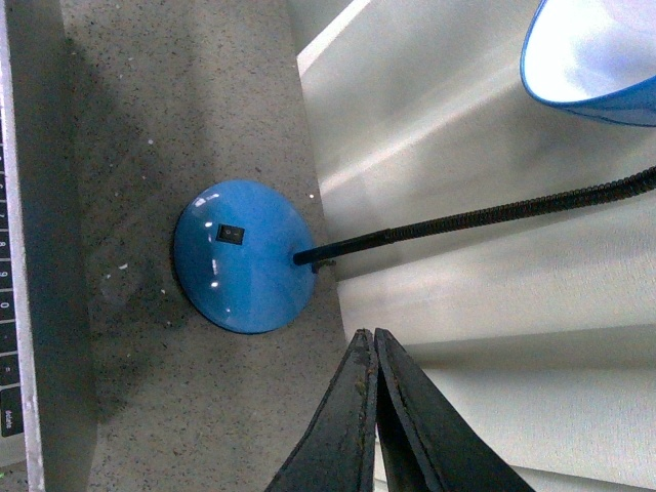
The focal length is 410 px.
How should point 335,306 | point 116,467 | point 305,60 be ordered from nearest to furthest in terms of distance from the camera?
point 116,467 < point 335,306 < point 305,60

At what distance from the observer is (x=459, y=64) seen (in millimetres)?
386

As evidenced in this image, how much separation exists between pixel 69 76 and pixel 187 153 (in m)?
0.101

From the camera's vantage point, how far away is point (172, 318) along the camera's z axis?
0.317 meters

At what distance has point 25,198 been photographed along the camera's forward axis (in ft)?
0.345

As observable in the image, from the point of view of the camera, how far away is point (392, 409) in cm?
7.8

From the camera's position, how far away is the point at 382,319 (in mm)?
389

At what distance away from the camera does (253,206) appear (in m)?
0.364

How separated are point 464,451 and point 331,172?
0.411 meters

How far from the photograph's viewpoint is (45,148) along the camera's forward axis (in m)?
0.150

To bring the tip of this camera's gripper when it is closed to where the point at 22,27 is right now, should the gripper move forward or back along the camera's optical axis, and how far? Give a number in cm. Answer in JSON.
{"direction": "forward", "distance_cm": 2.6}

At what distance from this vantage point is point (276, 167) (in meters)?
0.423

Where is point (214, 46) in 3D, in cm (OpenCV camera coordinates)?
(-11.5, -20.5, 40.7)

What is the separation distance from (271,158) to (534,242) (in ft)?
0.856

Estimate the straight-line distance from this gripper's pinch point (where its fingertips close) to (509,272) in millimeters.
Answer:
225

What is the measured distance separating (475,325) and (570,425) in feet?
0.296

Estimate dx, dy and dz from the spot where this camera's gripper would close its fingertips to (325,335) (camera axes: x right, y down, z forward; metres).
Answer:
(-0.011, 0.063, 0.313)

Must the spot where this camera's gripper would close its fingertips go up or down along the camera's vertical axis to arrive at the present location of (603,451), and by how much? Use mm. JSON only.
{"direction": "down", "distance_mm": 97}

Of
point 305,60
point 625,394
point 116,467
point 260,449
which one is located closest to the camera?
point 625,394

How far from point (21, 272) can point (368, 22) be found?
1.290ft

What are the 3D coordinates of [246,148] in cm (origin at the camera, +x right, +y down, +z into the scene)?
(-8.1, -10.2, 40.4)

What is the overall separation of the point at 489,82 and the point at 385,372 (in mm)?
302

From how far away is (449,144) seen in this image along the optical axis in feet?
1.083

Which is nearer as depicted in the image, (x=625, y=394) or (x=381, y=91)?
(x=625, y=394)

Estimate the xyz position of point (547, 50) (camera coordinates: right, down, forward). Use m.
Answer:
(0.087, -0.079, 0.160)

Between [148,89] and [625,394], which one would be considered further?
[148,89]
